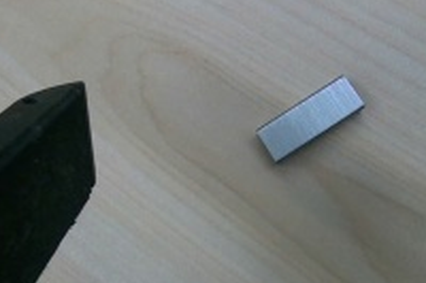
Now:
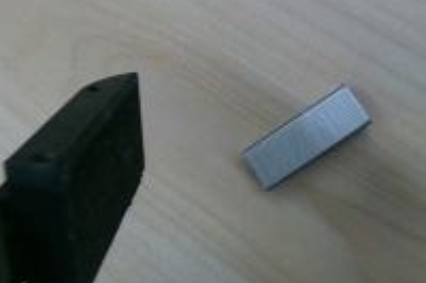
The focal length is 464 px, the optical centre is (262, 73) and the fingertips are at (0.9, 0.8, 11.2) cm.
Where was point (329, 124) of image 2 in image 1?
[329, 108]
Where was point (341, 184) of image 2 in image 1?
[338, 159]
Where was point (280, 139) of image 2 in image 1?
[287, 120]
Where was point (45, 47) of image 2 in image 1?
[86, 43]
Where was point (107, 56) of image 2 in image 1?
[140, 51]
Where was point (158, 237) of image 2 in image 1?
[181, 205]
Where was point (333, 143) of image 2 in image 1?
[332, 124]
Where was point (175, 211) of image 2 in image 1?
[196, 183]
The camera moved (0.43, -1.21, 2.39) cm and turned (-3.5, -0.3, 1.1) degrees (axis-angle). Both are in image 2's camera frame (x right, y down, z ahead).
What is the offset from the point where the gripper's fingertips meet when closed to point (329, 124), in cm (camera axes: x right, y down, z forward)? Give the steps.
Match in image 1: (329, 108)
Lens distortion: small
Corrected for the turn = (329, 108) rotated by (3.5, 0.3, -1.1) degrees = (332, 78)
Shift in y = 78 - 124 = -46 px
Pixels from centre = 78 - 73 = 5 px
Depth = (focal length * move down - pixels from centre * move ahead) / shift = (464 * (-1.21) - 5 * 2.39) / (-46) = (-561.44 - 11.95) / (-46) = -573.39 / (-46) = 12.5 cm
Right of the camera = (x - centre x) * depth / focal length = (329 - 262) * 12.5 / 464 = 1.8 cm
Down from the camera = (y - centre y) * depth / focal length = (124 - 73) * 12.5 / 464 = 1.4 cm
Offset = (right, down, depth) - fingertips = (1.8, 1.4, 12.5) - (0.9, 0.8, 11.2) = (0.9, 0.6, 1.3) cm
Would closing now pinch that exact spot? maybe
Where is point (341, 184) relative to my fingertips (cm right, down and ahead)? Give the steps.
Match in image 1: (338, 159)
Lens distortion: small
Corrected for the turn = (338, 159) rotated by (3.5, 0.3, -1.1) degrees = (341, 129)
Shift in y = 129 - 184 = -55 px
Pixels from centre = 129 - 73 = 56 px
Depth = (focal length * move down - pixels from centre * move ahead) / shift = (464 * (-1.21) - 56 * 2.39) / (-55) = (-561.44 - 133.84) / (-55) = -695.28 / (-55) = 12.6 cm
Right of the camera = (x - centre x) * depth / focal length = (341 - 262) * 12.6 / 464 = 2.1 cm
Down from the camera = (y - centre y) * depth / focal length = (184 - 73) * 12.6 / 464 = 3.0 cm
Offset = (right, down, depth) - fingertips = (2.1, 3.0, 12.6) - (0.9, 0.8, 11.2) = (1.2, 2.2, 1.4) cm
Would closing now pinch that exact spot? no
